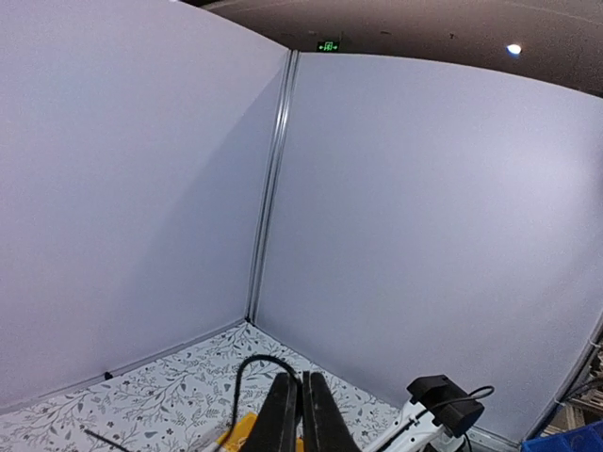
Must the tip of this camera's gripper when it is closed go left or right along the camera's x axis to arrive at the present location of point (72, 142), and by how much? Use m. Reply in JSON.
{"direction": "left", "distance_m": 0.450}

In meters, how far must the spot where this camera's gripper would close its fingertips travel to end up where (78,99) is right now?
0.657

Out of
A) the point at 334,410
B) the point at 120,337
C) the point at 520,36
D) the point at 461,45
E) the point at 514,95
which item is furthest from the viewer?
the point at 461,45

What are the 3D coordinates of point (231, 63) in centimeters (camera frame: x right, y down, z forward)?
(-17.9, -42.0, 76.9)

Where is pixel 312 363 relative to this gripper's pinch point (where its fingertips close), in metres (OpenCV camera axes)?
(0.042, 0.395, 0.859)

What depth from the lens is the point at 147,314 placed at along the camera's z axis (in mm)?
785

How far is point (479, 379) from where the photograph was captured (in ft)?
2.305

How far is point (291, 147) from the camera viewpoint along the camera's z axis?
98.9cm

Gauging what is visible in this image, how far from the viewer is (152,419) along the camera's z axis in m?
0.605

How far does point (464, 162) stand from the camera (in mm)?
694

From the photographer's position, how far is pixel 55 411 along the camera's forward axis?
511 millimetres

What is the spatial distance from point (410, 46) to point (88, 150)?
364.8cm

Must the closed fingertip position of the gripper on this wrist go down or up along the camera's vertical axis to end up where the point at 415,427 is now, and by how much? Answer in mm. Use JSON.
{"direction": "down", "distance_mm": 220}

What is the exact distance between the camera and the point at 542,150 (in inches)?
22.77

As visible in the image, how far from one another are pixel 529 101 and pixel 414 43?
3132 millimetres

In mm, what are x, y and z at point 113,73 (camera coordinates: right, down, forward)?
(-380, -303, 536)

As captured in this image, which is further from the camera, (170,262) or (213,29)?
(170,262)

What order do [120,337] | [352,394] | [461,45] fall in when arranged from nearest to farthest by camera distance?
[120,337] < [352,394] < [461,45]

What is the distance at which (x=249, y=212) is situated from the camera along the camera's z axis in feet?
3.312

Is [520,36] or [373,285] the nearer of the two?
[373,285]

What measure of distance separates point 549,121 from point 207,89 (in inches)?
32.77

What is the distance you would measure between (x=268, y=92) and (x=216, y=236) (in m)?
0.459

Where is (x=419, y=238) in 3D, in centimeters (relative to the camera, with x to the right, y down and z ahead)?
(30.9, 4.3, 78.3)

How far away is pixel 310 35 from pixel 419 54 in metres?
1.384

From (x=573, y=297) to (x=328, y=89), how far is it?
34.11 inches

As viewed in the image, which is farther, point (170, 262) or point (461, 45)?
point (461, 45)

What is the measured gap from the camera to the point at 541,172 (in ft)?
1.923
